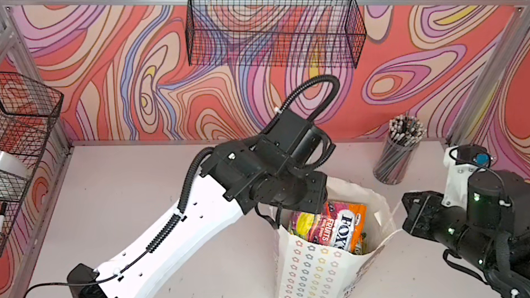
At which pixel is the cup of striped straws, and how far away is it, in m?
(406, 132), 1.015 m
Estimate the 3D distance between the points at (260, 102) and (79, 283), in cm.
83.1
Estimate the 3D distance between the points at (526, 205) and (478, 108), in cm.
84.1
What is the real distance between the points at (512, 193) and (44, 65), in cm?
106.8
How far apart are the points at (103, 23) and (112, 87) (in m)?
0.19
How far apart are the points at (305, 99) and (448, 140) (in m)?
0.48
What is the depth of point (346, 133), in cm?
128.2
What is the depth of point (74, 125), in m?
1.22
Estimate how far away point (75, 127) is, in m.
1.23
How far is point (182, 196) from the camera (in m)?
0.48
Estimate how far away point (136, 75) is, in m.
1.10
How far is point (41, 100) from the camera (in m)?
0.89
